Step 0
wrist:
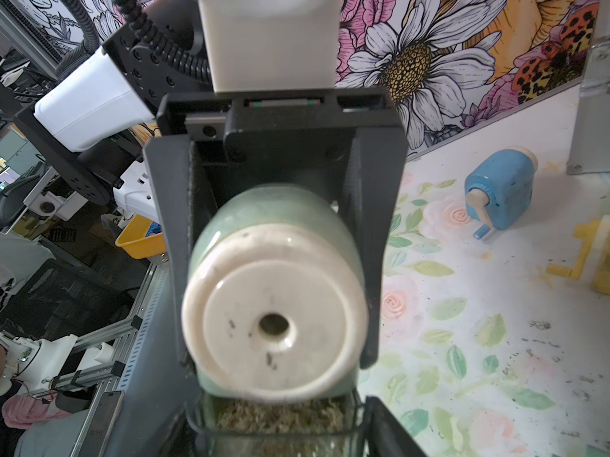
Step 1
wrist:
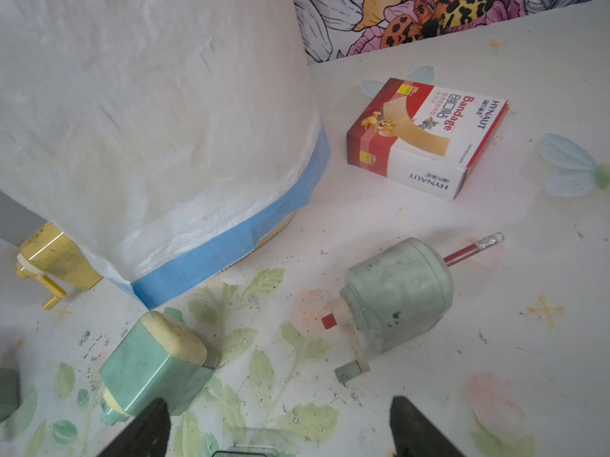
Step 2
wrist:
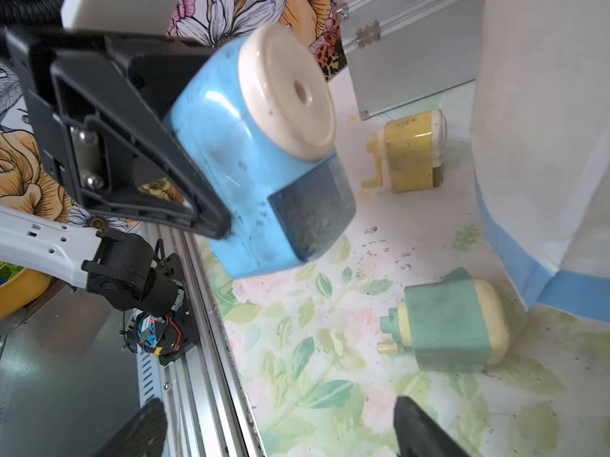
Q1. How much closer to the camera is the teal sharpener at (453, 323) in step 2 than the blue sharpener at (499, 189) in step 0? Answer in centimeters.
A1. 13.9 cm

